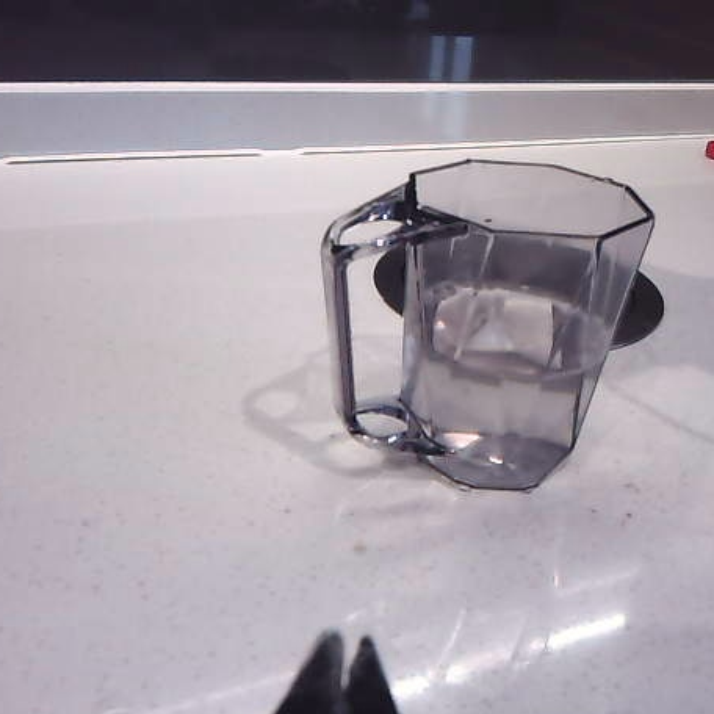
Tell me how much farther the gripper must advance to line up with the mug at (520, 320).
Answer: 0.137 meters
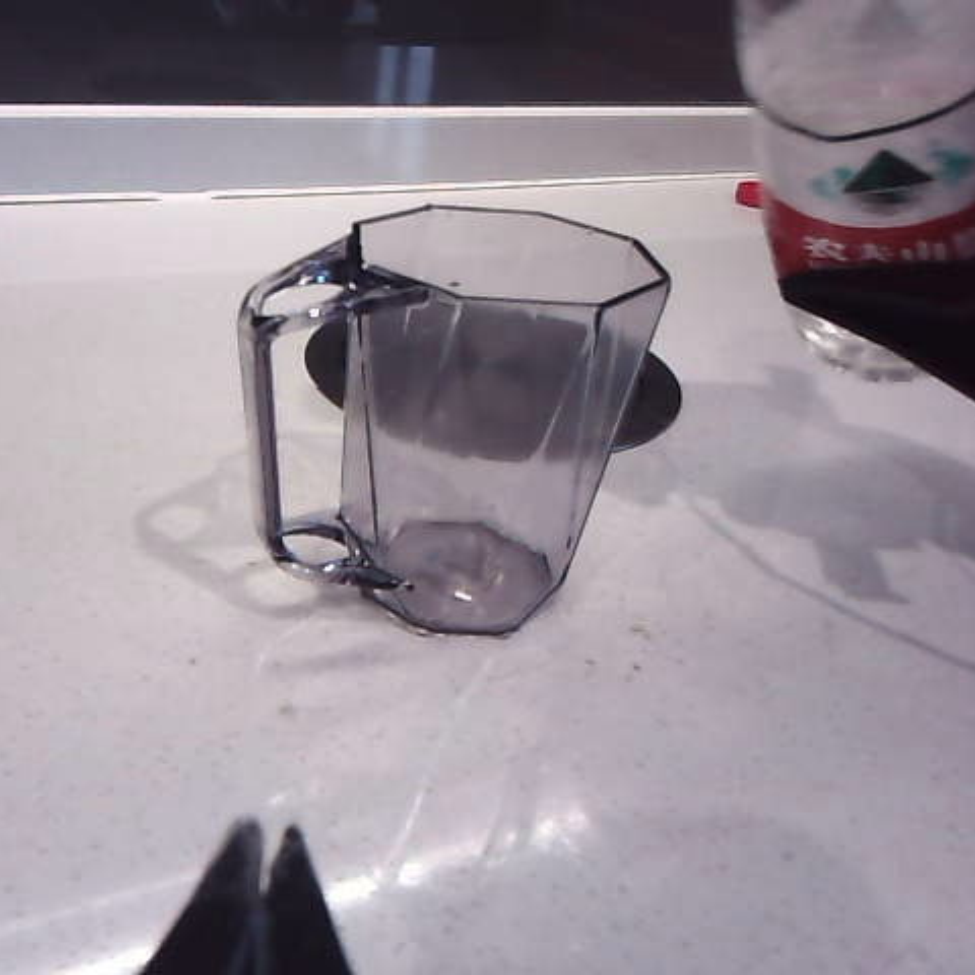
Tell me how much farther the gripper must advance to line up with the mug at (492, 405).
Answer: 0.136 meters
